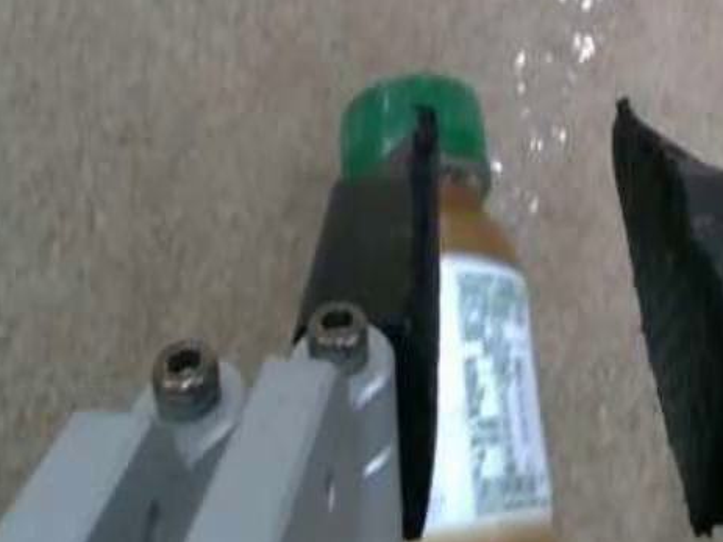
If I'm looking through this camera, how far away is the spot at pixel 523,483? In m, please. A rough figure will do.
0.17 meters

the spot at pixel 291,172 vs the spot at pixel 286,453, which is further away
The spot at pixel 291,172

Depth reading at the spot at pixel 149,219? In m, please. A rough figure will do.
0.21 meters

How far does the camera sit from the spot at pixel 72,241? In m, please. A rough figure will do.
0.20 meters

How far into the scene is the spot at pixel 235,141, counting from the camera? In m, please. A rough figure will do.
0.22 meters

Camera distance of the spot at pixel 220,155? In m, please. A rough figure will do.
0.22 meters

